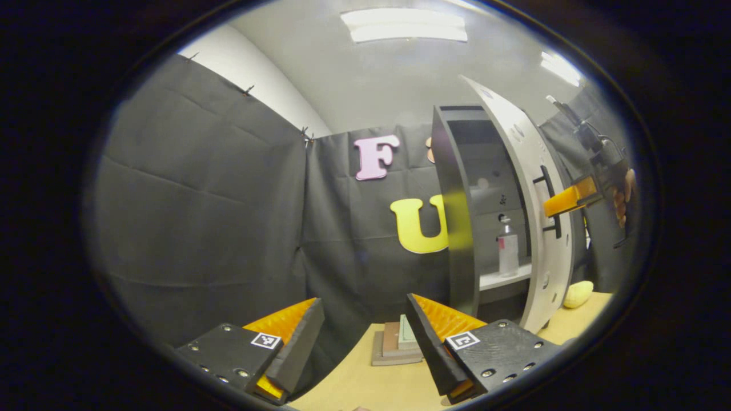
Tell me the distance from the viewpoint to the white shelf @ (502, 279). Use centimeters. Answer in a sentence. The white shelf @ (502, 279) lies at roughly 38.0 cm from the camera.
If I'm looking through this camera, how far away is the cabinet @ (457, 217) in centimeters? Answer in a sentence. The range from the camera to the cabinet @ (457, 217) is 54.5 cm.
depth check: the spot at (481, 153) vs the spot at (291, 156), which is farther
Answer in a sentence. Comparing how far the spot at (481, 153) and the spot at (291, 156) are from the camera, the farther is the spot at (291, 156).
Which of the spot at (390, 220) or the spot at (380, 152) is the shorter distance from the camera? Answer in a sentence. Looking at the spot at (390, 220) and the spot at (380, 152), what sits nearer the lens is the spot at (390, 220).
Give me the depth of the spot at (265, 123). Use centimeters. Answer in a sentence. The range from the camera to the spot at (265, 123) is 83.5 cm.
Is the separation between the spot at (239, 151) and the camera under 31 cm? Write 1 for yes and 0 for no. 0
